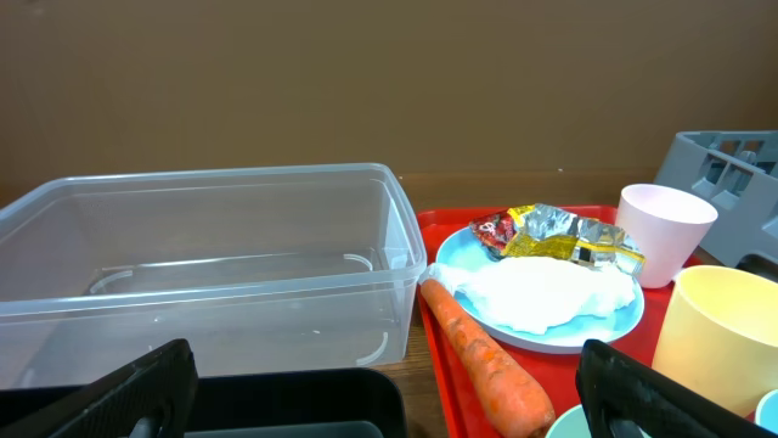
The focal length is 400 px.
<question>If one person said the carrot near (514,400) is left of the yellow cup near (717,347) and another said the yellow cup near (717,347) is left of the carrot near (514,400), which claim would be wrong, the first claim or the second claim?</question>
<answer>The second claim.</answer>
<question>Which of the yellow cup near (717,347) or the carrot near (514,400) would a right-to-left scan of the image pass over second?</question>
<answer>The carrot.</answer>
